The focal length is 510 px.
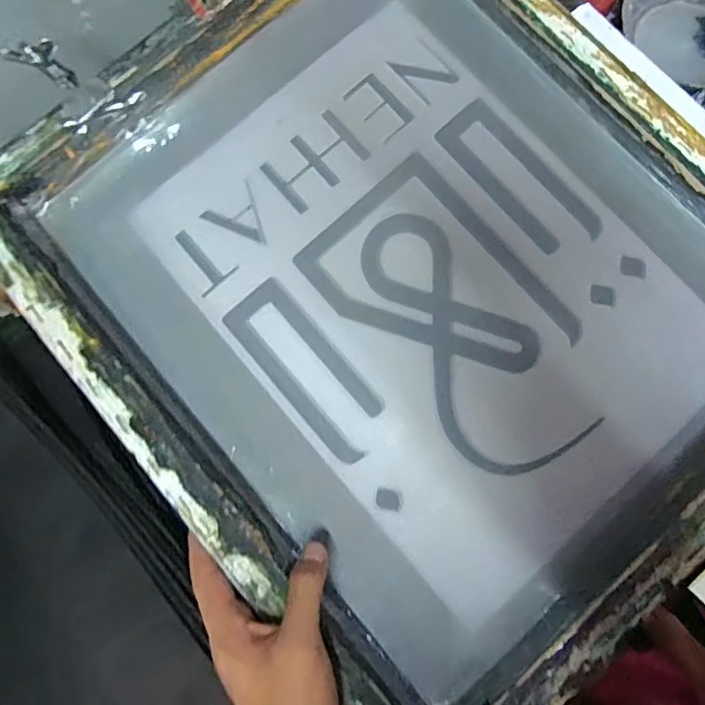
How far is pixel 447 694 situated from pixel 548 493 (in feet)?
0.497

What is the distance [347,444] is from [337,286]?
0.122 m

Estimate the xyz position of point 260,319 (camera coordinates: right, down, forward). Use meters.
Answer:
(-0.067, -0.030, 0.426)

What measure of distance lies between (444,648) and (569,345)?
234 mm

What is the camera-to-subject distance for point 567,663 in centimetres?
33.5

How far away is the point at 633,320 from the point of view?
0.370m

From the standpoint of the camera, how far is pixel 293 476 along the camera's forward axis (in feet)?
1.354

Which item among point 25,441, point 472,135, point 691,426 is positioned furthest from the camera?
point 25,441

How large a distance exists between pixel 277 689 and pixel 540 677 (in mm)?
160

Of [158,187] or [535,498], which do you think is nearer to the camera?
[535,498]

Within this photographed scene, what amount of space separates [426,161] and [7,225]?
0.316m

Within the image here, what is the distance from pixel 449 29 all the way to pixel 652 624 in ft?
1.591

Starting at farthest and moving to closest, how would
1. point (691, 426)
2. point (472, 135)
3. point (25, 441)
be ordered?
point (25, 441) > point (472, 135) > point (691, 426)

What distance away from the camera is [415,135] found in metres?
0.405

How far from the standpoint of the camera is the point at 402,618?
0.394m

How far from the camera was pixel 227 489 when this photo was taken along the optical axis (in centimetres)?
38.9

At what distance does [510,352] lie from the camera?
0.387m

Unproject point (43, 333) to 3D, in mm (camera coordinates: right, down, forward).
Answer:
(-213, -19, 414)

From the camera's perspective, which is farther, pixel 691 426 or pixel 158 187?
pixel 158 187

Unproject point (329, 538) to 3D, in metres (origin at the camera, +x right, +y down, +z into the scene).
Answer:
(-0.011, 0.132, 0.406)

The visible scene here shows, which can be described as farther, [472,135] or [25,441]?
[25,441]

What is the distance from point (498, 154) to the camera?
394 mm

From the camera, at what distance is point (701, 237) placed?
0.357 m
